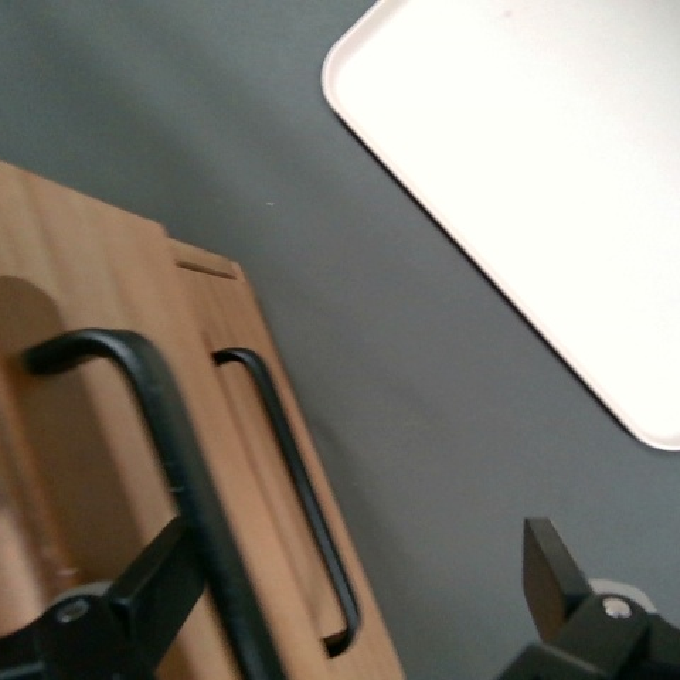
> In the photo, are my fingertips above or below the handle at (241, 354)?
below
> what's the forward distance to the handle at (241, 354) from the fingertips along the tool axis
~144 mm
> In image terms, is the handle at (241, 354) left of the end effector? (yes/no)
yes
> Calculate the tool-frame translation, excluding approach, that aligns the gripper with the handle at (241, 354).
72 mm left, 27 mm up
